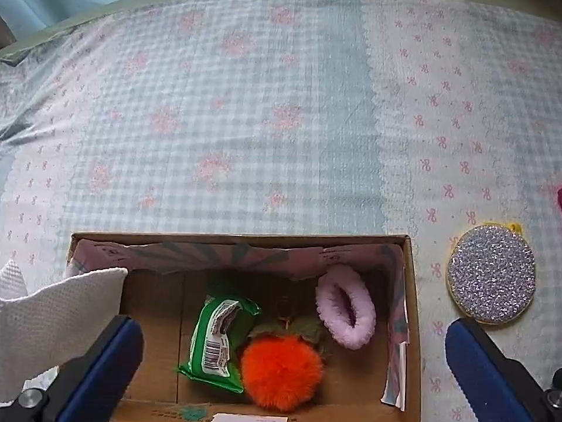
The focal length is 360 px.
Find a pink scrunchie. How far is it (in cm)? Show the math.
Location: (345, 307)
Edge pixels: (327, 271), (364, 345)
Span in the image = √((364 - 327)² + (345 - 271)²) = 83 px
Actual span ≈ 7.5 cm
Depth = focal length × actual span / span in the image = 360 × 7.5 / 83 = 32.5 cm
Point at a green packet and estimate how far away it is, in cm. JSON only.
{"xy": [221, 340], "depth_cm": 31.8}
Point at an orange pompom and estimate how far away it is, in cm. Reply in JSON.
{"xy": [282, 372], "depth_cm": 28.8}
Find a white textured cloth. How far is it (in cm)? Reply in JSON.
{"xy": [45, 328], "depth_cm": 20.1}
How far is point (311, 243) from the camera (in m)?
0.291
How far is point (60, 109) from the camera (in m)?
0.516
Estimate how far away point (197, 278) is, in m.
0.382
